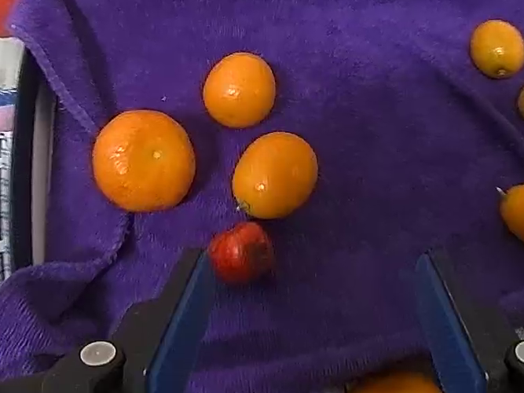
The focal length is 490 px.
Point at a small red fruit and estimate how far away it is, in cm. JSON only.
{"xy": [241, 254], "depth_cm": 17.1}
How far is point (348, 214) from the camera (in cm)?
21.0
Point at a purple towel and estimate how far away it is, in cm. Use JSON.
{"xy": [363, 64], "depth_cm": 25.8}
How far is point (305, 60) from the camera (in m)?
0.25
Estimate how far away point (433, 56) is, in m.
0.27
